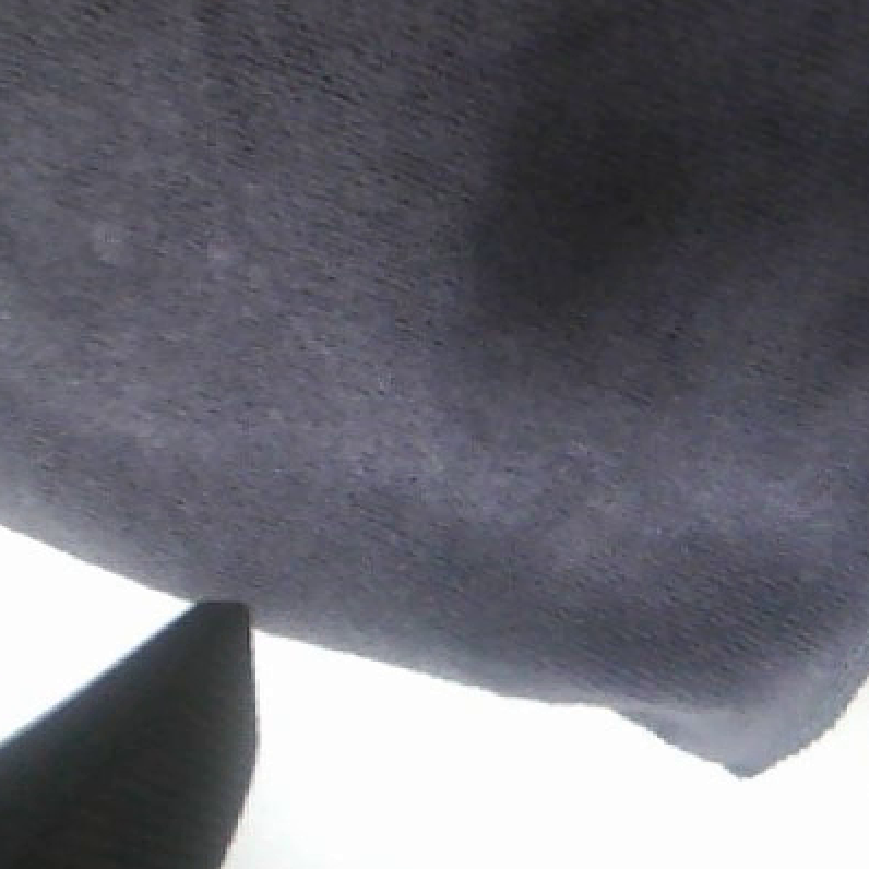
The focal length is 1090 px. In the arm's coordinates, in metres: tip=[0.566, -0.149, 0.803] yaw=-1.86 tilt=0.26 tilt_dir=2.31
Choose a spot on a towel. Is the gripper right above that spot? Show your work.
Towel: pixel (529, 304)
Going straight down, the gripper lands at: (615, 401)
Error right in the image ≈ -0.013 m
Error up in the image ≈ 0.016 m
Image right, in the arm's axes = (cos(yaw), sin(yaw)) = (cos(-1.86), sin(-1.86)) = (-0.285, -0.958)
Image up, in the arm's axes = (-sin(yaw), cos(yaw)) = (0.958, -0.285)
Move = error right * image right + error up * image up = -0.013 * (-0.285, -0.958) + 0.016 * (0.958, -0.285) = (0.019, 0.008) m
Target = tip + move = (0.566, -0.149) + (0.019, 0.008) = (0.585, -0.141) m
Length of the move = sqrt(0.019^2 + 0.008^2) = 0.021 m
Lined up (within 0.02 m)? 0.021 >= 0.02, so no
